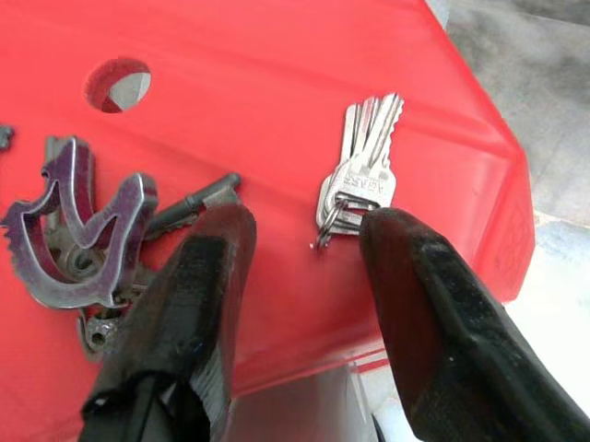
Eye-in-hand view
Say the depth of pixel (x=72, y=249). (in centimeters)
approximately 11.5 cm
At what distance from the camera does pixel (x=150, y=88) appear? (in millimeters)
approximately 147 mm
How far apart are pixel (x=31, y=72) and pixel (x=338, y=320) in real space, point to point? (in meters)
approximately 0.166 m
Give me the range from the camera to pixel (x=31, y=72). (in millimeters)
approximately 162 mm
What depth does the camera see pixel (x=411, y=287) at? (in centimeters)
approximately 6.9 cm
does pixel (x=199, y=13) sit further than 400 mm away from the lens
no
